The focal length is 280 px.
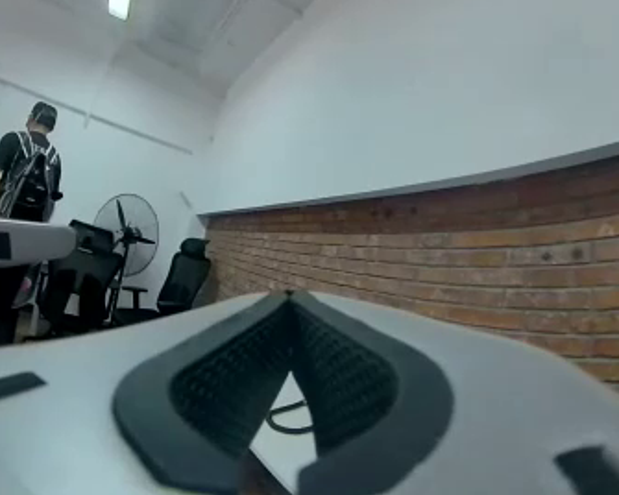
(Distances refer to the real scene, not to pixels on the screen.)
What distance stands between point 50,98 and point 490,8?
3769 mm

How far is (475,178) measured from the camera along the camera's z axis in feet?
2.467

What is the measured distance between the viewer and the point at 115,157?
251.4cm

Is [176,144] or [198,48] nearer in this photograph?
[198,48]

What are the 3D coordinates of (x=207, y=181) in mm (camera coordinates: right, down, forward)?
(-1114, -677, 2869)

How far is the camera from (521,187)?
724 mm

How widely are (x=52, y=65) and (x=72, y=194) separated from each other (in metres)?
1.539

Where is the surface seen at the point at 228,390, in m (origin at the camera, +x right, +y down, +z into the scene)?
(-0.025, 0.047, 0.089)

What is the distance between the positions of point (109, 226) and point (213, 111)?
1.901 metres

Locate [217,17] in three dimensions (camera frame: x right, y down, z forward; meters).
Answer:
(-0.881, -2.116, 1.928)

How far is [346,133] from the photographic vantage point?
3.884 feet

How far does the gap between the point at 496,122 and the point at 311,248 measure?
105.4 centimetres

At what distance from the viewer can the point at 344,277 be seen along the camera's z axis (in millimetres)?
1283

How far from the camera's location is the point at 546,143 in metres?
0.559

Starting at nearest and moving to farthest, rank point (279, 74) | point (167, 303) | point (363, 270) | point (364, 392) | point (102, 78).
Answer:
point (364, 392) < point (363, 270) < point (279, 74) < point (167, 303) < point (102, 78)

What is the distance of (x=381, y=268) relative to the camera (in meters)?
1.133

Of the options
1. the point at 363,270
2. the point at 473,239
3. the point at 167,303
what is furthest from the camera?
the point at 167,303

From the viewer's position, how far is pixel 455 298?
2.881ft

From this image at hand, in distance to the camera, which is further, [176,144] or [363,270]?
[176,144]

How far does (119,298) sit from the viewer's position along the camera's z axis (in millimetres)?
2520

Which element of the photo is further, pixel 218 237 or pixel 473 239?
pixel 218 237

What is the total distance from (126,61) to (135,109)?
2.184 ft

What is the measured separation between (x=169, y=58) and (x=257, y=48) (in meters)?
1.283
